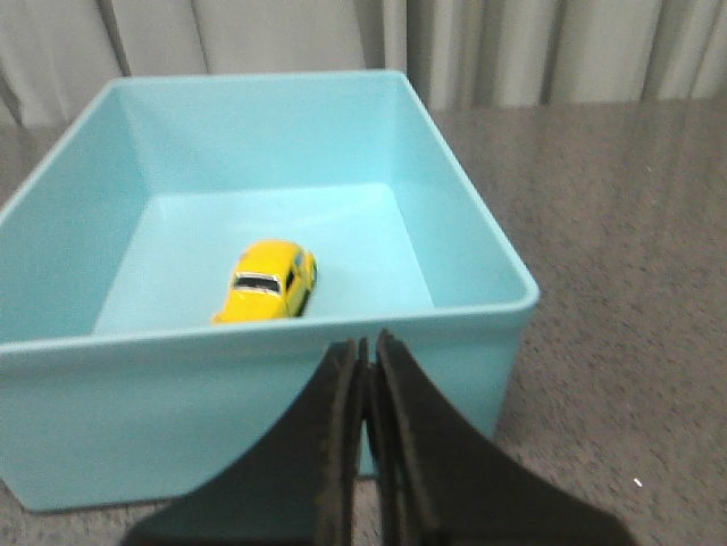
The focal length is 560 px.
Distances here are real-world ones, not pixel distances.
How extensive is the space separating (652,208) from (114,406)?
44.6 centimetres

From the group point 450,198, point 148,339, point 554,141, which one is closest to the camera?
point 148,339

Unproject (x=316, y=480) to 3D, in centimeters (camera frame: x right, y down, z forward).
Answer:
(-0.6, 2.8, 6.7)

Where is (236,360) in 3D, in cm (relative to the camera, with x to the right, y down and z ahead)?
(-4.8, 4.2, 20.9)

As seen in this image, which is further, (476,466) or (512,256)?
(512,256)

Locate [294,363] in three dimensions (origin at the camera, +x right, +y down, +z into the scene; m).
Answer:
(-0.027, 0.044, 0.213)

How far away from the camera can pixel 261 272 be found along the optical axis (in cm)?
33.6

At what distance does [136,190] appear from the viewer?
1.525 feet

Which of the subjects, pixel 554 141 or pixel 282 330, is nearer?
pixel 282 330

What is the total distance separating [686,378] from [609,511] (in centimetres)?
10.7

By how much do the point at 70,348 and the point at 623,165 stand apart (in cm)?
52.7

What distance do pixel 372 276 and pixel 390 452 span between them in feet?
0.98

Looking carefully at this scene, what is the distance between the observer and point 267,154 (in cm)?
48.7

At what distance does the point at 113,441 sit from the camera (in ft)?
0.75

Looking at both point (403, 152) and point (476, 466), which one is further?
point (403, 152)

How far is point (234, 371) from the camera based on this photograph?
212 millimetres

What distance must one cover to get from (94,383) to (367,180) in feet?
1.12

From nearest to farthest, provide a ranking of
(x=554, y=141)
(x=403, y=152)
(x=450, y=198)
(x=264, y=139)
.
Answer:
(x=450, y=198)
(x=403, y=152)
(x=264, y=139)
(x=554, y=141)

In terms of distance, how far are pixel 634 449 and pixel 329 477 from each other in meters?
0.26

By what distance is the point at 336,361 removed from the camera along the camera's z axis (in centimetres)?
11.0

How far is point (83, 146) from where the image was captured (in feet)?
1.21

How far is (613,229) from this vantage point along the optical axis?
0.46 m

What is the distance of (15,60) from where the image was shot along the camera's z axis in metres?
0.61
